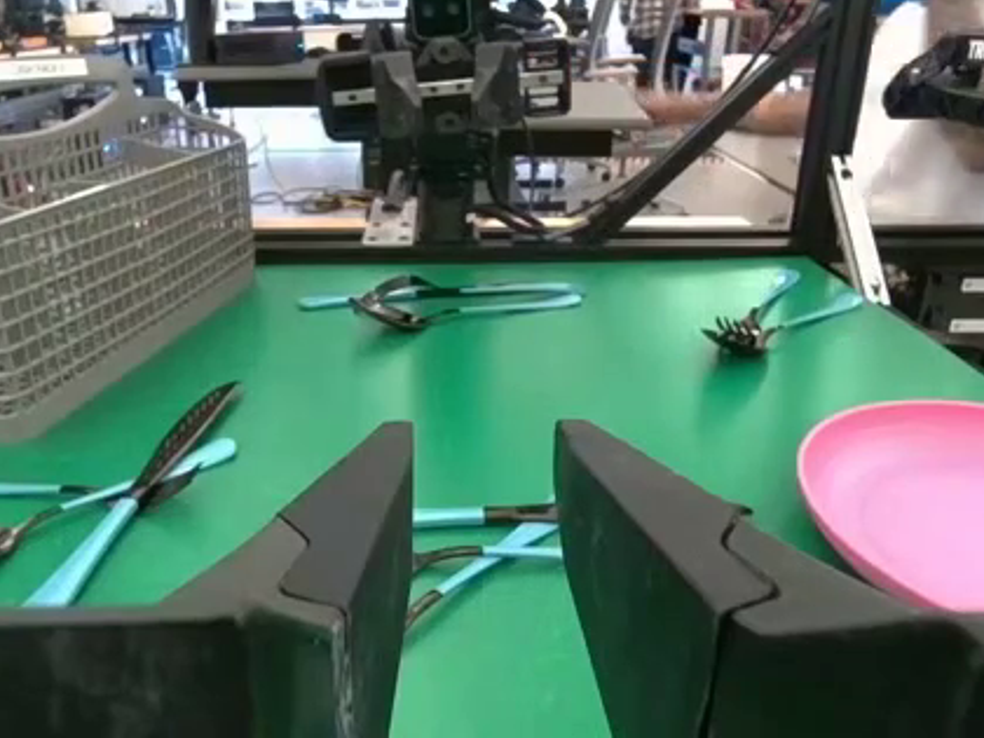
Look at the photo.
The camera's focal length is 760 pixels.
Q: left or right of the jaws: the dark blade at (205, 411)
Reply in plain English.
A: In this image, the dark blade at (205, 411) sits on the gripper's left.
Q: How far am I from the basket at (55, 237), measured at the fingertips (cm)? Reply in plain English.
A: The straight-line distance between the gripper tips and the basket at (55, 237) is 42.0 cm.
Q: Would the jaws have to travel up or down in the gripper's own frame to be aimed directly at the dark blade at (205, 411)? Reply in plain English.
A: For pointing at the dark blade at (205, 411), the required vertical shift in gripper coordinates is down.
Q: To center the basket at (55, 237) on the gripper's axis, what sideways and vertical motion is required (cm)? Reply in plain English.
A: To line the gripper up with the basket at (55, 237) in its own frame, it should move 23.5 cm left and 5.0 cm down.
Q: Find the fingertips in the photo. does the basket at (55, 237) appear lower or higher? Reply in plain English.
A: In the photo, the basket at (55, 237) appears higher than the fingertips.
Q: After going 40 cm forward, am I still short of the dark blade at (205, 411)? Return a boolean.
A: False
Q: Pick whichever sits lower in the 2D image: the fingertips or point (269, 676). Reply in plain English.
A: In the 2D image, point (269, 676) appears lower than the fingertips.
